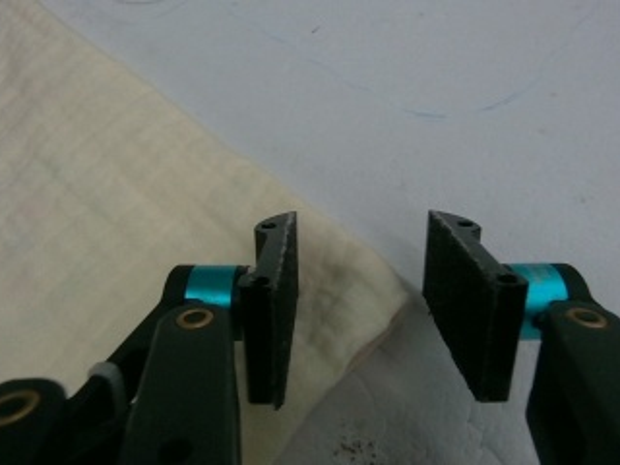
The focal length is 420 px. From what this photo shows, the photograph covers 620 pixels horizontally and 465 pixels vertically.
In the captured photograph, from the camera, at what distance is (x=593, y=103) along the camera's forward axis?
13.1cm

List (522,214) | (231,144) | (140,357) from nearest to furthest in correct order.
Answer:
(140,357) → (522,214) → (231,144)

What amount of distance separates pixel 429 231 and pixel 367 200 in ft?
0.109

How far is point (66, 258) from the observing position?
0.123 m

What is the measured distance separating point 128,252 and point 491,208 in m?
0.104

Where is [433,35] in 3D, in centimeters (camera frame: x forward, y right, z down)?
(15.1, 4.5, -7.1)

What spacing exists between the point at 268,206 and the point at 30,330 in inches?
2.86

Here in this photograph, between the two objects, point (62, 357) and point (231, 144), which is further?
point (231, 144)

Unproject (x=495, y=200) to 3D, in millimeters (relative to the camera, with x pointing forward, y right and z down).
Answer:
(119, 53, -9)

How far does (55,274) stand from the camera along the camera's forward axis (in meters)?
0.122

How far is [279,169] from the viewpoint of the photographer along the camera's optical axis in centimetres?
13.1

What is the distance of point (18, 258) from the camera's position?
125 mm

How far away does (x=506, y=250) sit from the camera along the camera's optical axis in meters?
0.112

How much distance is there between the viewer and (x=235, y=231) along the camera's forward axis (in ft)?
0.344

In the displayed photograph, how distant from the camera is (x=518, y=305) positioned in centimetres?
6.6

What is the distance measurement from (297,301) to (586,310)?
0.055m

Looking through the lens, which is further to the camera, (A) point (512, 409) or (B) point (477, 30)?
(B) point (477, 30)

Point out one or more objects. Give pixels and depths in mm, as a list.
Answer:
- cloth [55, 194]: 134 mm
